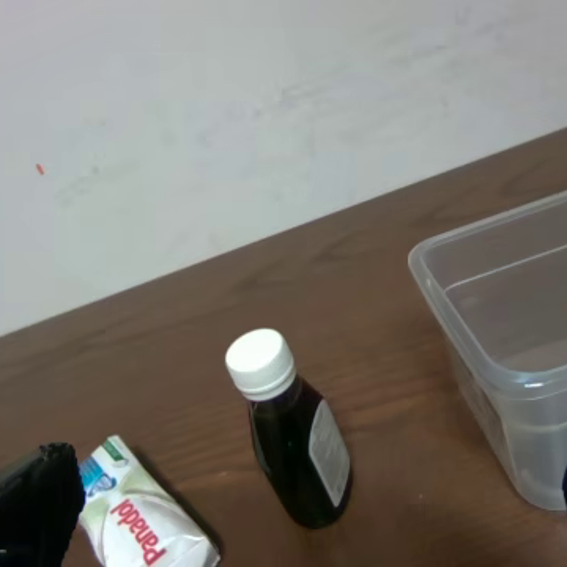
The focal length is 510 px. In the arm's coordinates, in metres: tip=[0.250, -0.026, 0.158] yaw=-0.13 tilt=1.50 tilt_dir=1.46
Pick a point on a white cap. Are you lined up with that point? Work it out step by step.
White cap: at (260, 356)
Spot straight below the gripper: below the picture
Offset right in the picture ≈ -0.041 m
Offset up in the picture ≈ 0.122 m
Picture right, in the arm's axes = (cos(yaw), sin(yaw)) = (cos(-0.13), sin(-0.13)) = (0.992, -0.130)
Picture up, in the arm's axes = (-sin(yaw), cos(yaw)) = (0.130, 0.992)
Move = offset right · picture right + offset up · picture up = -0.041 · (0.992, -0.130) + 0.122 · (0.130, 0.992) = (-0.025, 0.126) m
New position = tip + move = (0.250, -0.026) + (-0.025, 0.126) = (0.225, 0.100) m
Distance to move = √((-0.025)² + 0.126²) = 0.128 m
Lined up (within 0.02 m)? 0.128 ≥ 0.02, so no
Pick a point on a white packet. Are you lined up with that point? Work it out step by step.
White packet: at (144, 534)
Spot straight below the gripper: below the picture
Offset right in the picture ≈ -0.134 m
Offset up in the picture ≈ 0.101 m
Picture right, in the arm's axes = (cos(yaw), sin(yaw)) = (cos(-0.13), sin(-0.13)) = (0.992, -0.130)
Picture up, in the arm's axes = (-sin(yaw), cos(yaw)) = (0.130, 0.992)
Move = offset right · picture right + offset up · picture up = -0.134 · (0.992, -0.130) + 0.101 · (0.130, 0.992) = (-0.120, 0.118) m
New position = tip + move = (0.250, -0.026) + (-0.120, 0.118) = (0.130, 0.092) m
Distance to move = √((-0.120)² + 0.118²) = 0.168 m
Lined up (within 0.02 m)? 0.168 ≥ 0.02, so no
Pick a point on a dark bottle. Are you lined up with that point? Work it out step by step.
Dark bottle: at (301, 454)
Spot straight below the gripper: below the picture
Offset right in the picture ≈ -0.039 m
Offset up in the picture ≈ 0.110 m
Picture right, in the arm's axes = (cos(yaw), sin(yaw)) = (cos(-0.13), sin(-0.13)) = (0.992, -0.130)
Picture up, in the arm's axes = (-sin(yaw), cos(yaw)) = (0.130, 0.992)
Move = offset right · picture right + offset up · picture up = -0.039 · (0.992, -0.130) + 0.110 · (0.130, 0.992) = (-0.024, 0.114) m
New position = tip + move = (0.250, -0.026) + (-0.024, 0.114) = (0.226, 0.088) m
Distance to move = √((-0.024)² + 0.114²) = 0.116 m
Lined up (within 0.02 m)? 0.116 ≥ 0.02, so no
